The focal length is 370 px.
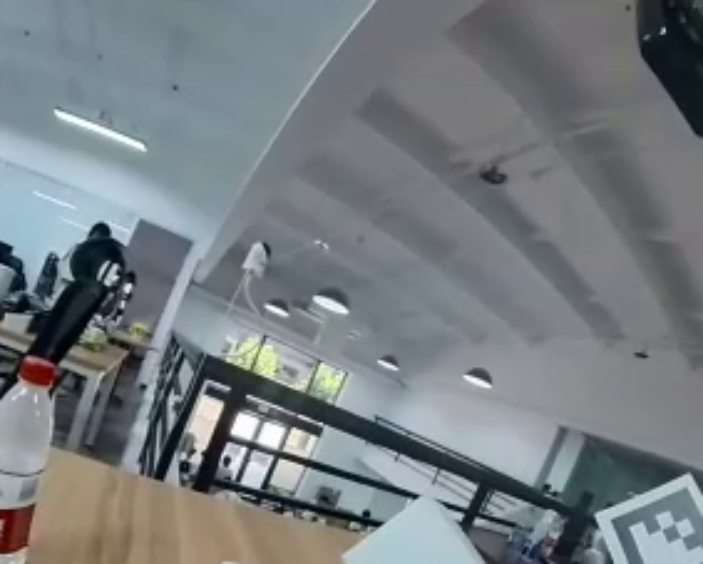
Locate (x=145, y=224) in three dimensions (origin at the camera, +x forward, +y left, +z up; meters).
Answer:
(5.024, 2.835, 0.938)

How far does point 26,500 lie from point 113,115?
5544mm

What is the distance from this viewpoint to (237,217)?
11.284ft

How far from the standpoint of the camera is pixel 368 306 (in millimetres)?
6523

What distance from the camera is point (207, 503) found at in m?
0.60

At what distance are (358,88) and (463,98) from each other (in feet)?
6.20

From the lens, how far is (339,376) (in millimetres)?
5977

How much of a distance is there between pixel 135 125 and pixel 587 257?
5.60m

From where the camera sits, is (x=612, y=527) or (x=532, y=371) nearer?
(x=612, y=527)

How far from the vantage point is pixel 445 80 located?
302.4cm

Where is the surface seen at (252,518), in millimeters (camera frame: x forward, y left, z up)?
(619, 197, -458)

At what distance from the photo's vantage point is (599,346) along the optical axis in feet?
17.41

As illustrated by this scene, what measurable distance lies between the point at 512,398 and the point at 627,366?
181.2cm

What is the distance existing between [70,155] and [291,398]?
17.474ft

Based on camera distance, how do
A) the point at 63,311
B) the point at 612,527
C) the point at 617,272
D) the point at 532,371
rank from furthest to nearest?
the point at 532,371
the point at 617,272
the point at 63,311
the point at 612,527

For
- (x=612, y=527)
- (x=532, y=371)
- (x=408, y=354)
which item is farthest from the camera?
(x=408, y=354)

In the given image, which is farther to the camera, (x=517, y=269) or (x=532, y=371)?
(x=532, y=371)

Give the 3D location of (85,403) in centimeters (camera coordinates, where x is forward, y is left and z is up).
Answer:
(140.6, 121.6, -48.1)

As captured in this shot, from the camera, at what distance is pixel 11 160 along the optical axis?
158.15 inches

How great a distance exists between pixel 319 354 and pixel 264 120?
3.60 m

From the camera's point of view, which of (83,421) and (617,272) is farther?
(617,272)

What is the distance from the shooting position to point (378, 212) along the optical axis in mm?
4812

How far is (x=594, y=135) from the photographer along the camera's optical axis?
2.72 m
